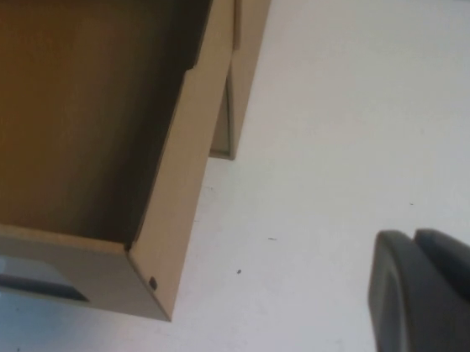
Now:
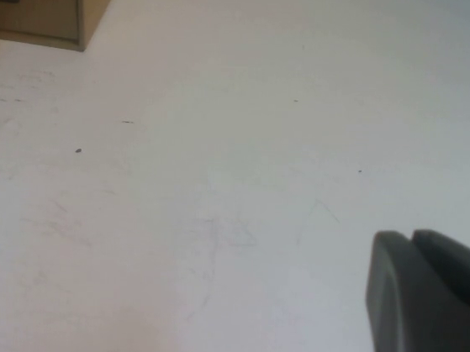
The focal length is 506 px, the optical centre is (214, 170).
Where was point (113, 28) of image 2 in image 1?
[257, 127]
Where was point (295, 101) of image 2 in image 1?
[414, 205]
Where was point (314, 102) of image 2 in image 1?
[431, 207]
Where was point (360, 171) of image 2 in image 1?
hidden
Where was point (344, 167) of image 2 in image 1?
hidden
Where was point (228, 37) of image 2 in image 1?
[355, 127]
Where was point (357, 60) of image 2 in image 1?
out of view
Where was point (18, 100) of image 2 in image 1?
[196, 219]
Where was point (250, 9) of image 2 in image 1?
[376, 86]
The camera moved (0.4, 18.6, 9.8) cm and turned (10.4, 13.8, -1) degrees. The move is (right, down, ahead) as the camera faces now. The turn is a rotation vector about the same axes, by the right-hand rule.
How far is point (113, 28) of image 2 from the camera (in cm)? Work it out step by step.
In image 1: (257, 127)
Lens distortion: small
Corrected for the turn = (257, 127) rotated by (-10.4, -13.8, 1) degrees = (134, 219)
Shift in y = 219 - 28 = 191 px
Pixels from centre = 219 - 170 = 49 px
Depth = (focal length * move down - pixels from centre * move ahead) / shift = (506 * 18.6 - 49 * 9.8) / 191 = (9411.6 - 480.2) / 191 = 8931.4 / 191 = 46.8 cm
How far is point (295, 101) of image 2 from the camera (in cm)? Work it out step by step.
In image 1: (414, 205)
Lens distortion: small
Corrected for the turn = (414, 205) rotated by (-10.4, -13.8, 1) degrees = (285, 297)
Shift in y = 297 - 101 = 196 px
Pixels from centre = 297 - 170 = 127 px
Depth = (focal length * move down - pixels from centre * move ahead) / shift = (506 * 18.6 - 127 * 9.8) / 196 = (9411.6 - 1244.6) / 196 = 8167 / 196 = 41.7 cm
